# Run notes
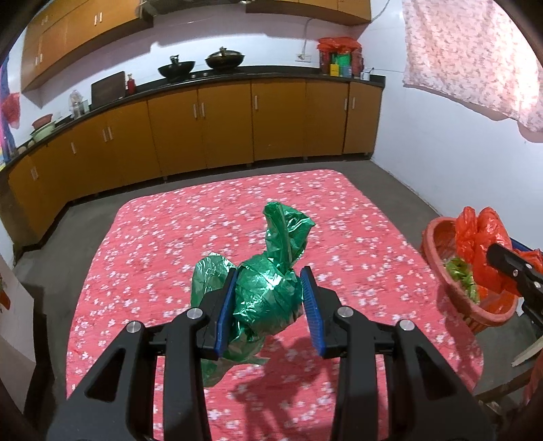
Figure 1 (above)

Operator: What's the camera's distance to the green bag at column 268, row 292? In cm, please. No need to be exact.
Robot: 9
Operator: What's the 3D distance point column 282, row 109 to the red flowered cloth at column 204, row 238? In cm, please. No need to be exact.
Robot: 139
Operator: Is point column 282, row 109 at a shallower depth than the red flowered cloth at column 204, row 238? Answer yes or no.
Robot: no
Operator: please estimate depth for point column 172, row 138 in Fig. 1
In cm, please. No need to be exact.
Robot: 134
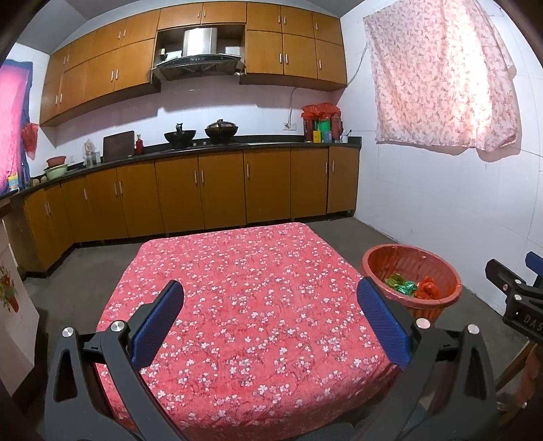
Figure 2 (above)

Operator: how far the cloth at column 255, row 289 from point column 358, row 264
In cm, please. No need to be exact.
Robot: 113
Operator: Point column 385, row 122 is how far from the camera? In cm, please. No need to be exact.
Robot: 143
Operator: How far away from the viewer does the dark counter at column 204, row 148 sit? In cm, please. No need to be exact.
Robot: 158
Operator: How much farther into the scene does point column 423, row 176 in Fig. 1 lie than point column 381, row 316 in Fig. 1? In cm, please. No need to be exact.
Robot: 104
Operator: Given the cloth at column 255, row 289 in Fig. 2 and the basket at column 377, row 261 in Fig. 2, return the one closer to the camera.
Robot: cloth
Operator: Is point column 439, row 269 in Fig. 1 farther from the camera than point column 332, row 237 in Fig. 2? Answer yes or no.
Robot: no
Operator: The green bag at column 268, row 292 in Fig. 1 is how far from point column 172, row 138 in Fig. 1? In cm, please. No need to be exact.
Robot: 158
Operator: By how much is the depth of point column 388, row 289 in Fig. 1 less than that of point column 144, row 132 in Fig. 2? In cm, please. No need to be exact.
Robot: 158
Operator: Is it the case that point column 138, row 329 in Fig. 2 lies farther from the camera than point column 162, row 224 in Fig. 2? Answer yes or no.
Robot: no
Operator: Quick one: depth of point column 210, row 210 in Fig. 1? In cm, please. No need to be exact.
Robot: 38
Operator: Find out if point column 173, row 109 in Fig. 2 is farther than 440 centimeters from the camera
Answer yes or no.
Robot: no
